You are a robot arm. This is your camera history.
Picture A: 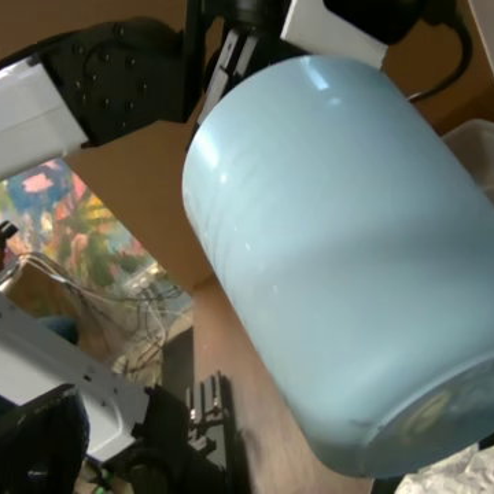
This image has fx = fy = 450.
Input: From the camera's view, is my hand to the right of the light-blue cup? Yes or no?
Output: No
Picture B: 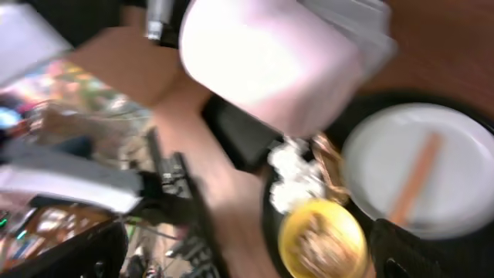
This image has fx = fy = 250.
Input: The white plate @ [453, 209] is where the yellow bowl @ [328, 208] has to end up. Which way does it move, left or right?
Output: right
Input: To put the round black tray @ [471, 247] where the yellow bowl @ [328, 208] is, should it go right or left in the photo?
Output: left
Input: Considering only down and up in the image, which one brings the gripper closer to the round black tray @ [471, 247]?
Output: down
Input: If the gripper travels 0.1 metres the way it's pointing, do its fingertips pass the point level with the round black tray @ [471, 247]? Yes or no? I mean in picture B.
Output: No
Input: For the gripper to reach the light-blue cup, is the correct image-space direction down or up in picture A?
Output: up
